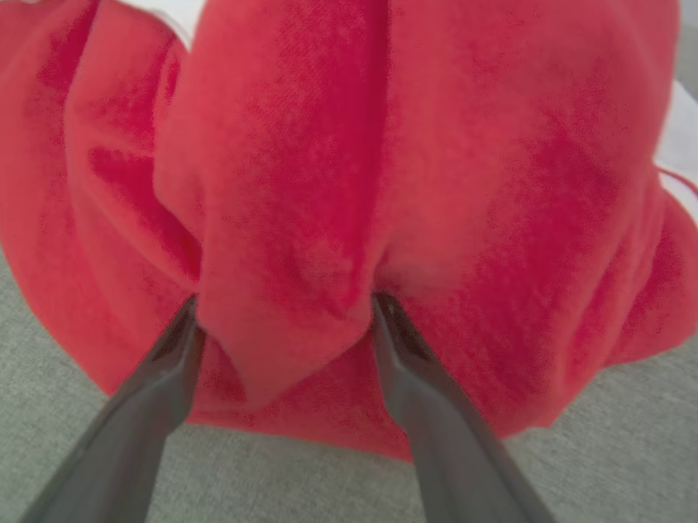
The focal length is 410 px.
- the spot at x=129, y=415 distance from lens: 6.3 centimetres
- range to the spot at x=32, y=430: 9.8 centimetres
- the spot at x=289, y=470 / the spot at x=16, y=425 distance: 7.7 centimetres
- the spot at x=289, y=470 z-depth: 10.1 centimetres
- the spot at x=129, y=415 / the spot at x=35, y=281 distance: 6.9 centimetres
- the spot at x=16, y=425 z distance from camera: 9.8 centimetres
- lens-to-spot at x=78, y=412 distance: 10.1 centimetres
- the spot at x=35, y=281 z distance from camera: 10.3 centimetres
